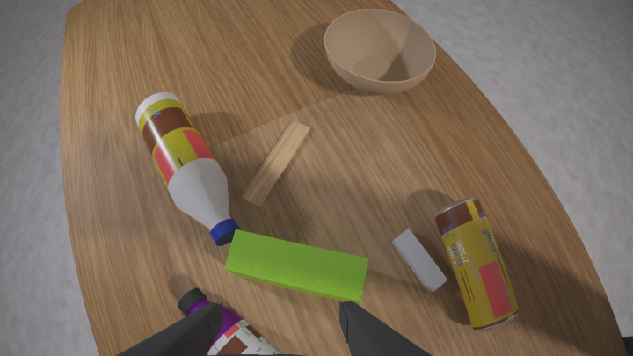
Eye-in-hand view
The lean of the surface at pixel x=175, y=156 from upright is 85 deg.
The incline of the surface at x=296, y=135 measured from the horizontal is 0 deg.
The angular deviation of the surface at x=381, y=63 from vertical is 90 deg.
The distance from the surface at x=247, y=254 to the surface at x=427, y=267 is 18.5 centimetres.
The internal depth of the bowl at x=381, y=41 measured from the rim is 6.0 centimetres.
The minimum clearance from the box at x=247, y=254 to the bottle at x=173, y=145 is 0.5 centimetres.
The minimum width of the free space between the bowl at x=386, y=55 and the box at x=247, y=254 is 19.5 centimetres.
